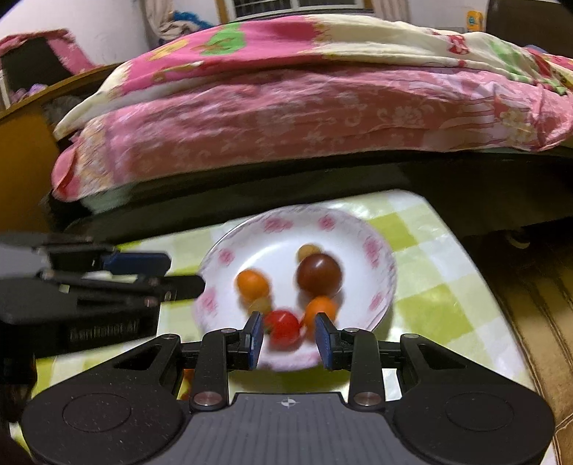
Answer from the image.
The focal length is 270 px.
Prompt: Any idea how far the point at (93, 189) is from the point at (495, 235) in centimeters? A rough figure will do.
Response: 93cm

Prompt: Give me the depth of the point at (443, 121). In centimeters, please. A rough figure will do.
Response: 29cm

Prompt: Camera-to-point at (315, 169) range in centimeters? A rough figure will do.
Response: 33cm

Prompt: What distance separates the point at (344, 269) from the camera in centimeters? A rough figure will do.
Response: 26cm

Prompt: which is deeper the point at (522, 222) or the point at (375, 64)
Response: the point at (522, 222)

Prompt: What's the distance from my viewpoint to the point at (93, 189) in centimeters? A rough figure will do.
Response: 33cm

